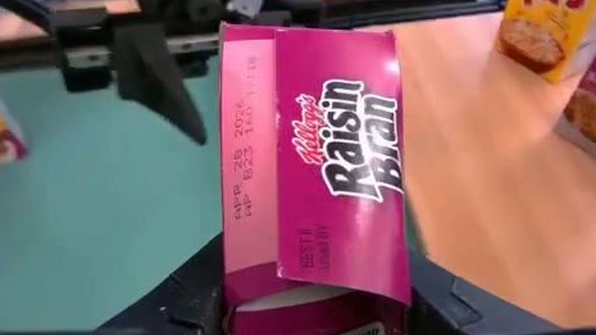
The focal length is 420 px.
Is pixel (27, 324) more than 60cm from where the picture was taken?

no

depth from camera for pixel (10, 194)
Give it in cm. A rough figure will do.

39

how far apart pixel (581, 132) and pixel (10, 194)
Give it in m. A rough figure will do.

0.50

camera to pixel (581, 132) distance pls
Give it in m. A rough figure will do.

0.33

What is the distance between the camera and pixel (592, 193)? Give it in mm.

303

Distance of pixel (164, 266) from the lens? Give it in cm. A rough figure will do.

33

